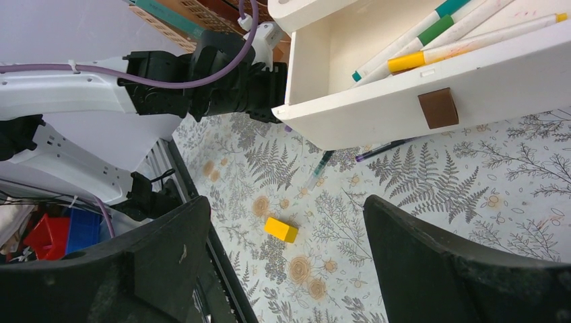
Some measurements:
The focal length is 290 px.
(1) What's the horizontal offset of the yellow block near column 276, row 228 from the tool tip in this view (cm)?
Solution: Left: 1.9 cm
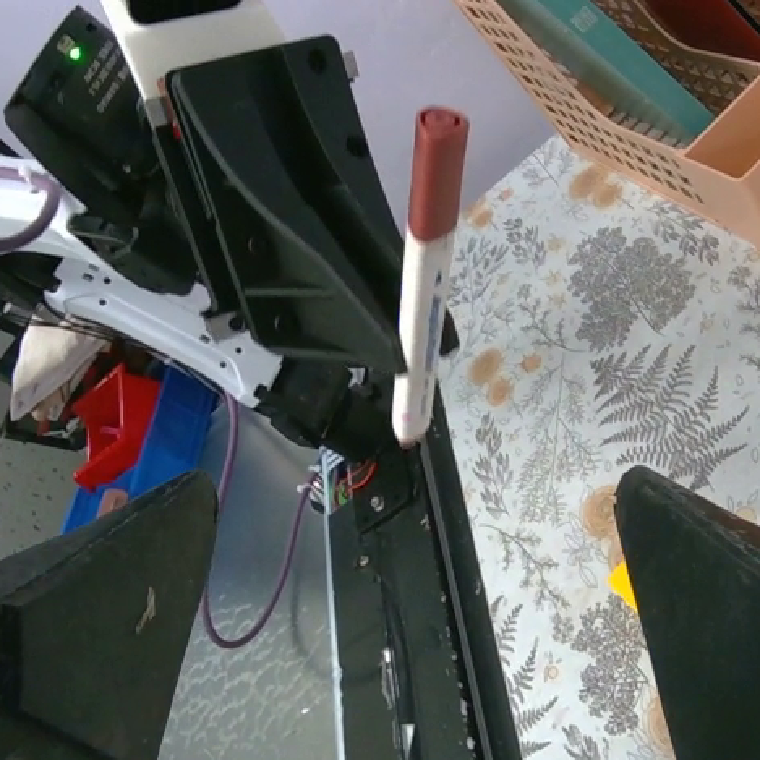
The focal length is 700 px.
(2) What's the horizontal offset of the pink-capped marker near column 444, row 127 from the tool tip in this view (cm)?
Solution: Right: 0.6 cm
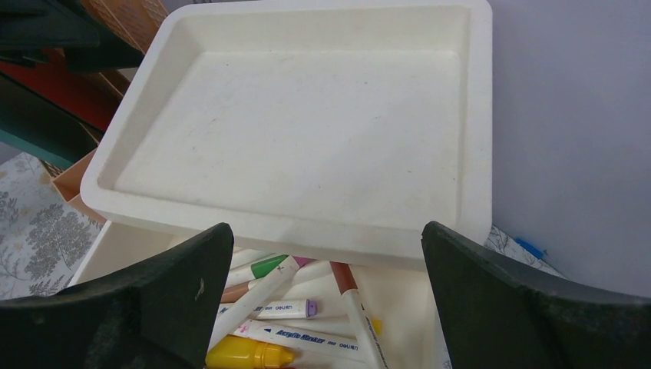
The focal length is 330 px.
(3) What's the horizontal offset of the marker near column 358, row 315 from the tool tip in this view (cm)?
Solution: Right: 2.0 cm
